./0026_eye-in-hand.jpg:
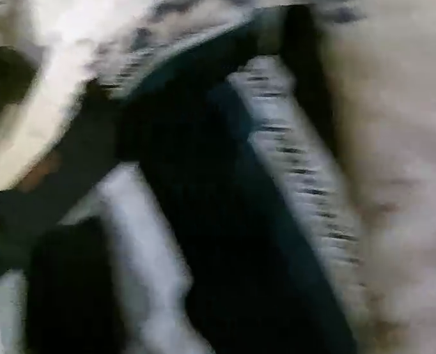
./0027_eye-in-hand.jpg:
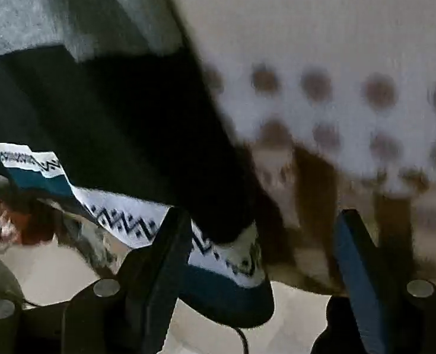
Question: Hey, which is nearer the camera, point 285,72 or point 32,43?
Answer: point 285,72

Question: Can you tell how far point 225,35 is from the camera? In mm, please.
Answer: 105

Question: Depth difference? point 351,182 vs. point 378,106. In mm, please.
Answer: 24

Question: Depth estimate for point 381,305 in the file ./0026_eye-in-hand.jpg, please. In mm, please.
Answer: 182

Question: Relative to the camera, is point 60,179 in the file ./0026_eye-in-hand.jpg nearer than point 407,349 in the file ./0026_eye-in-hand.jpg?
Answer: no

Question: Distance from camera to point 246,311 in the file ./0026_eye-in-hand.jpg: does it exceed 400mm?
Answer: no

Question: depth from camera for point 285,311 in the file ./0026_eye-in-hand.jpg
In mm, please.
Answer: 202

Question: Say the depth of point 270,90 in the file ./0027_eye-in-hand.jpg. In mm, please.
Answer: 110

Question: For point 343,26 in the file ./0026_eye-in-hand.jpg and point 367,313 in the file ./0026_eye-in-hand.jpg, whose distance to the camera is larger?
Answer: point 343,26 in the file ./0026_eye-in-hand.jpg

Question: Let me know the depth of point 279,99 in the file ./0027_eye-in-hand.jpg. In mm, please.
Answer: 110

